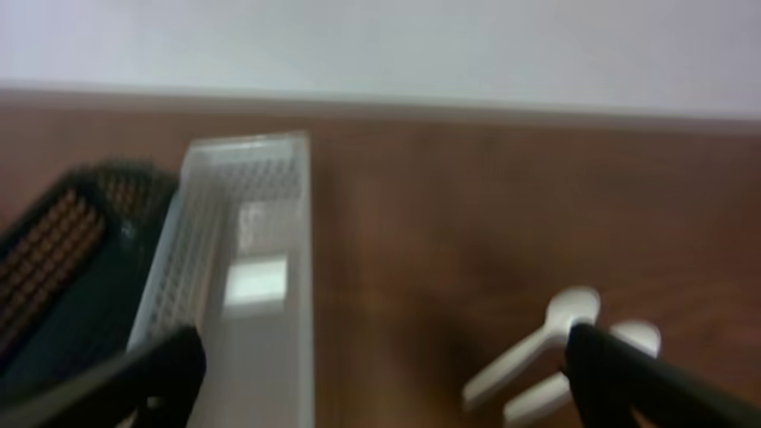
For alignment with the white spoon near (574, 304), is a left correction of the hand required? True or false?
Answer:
false
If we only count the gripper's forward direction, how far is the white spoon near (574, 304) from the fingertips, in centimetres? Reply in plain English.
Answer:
In the pointing direction, the distance still to close between the jaws and the white spoon near (574, 304) is 22.6cm.
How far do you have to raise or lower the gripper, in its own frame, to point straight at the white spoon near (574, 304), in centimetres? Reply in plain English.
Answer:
The up/down offset of the white spoon near (574, 304) from the tool axis, in the tool frame, is 16.1cm down.
